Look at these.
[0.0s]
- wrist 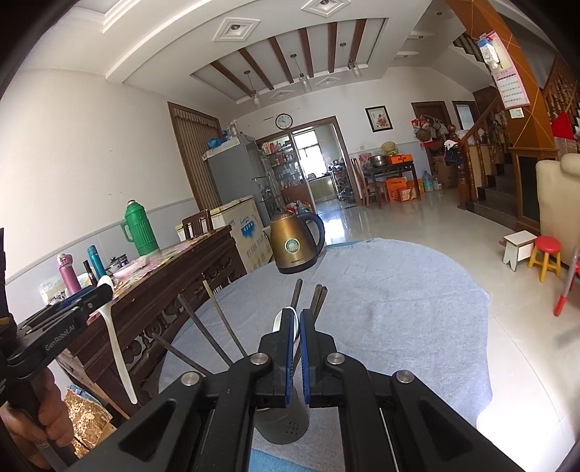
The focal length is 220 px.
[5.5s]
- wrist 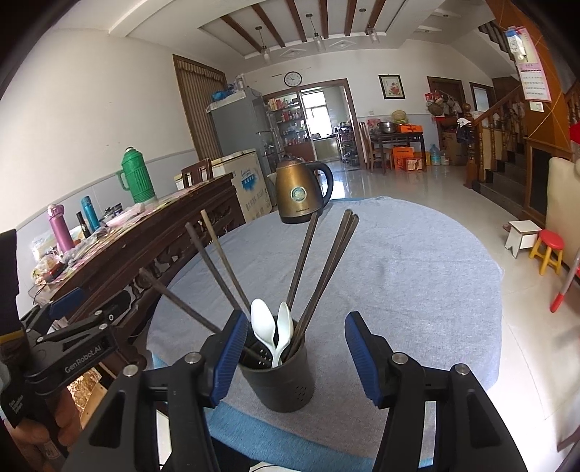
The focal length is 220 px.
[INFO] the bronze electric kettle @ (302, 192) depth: 2.3 feet
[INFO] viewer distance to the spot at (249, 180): 7.5 feet
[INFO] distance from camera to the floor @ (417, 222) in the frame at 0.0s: 8.6 feet
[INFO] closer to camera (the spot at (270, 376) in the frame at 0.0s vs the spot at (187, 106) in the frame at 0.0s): The spot at (270, 376) in the frame at 0.0s
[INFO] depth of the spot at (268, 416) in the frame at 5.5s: 0.7 feet
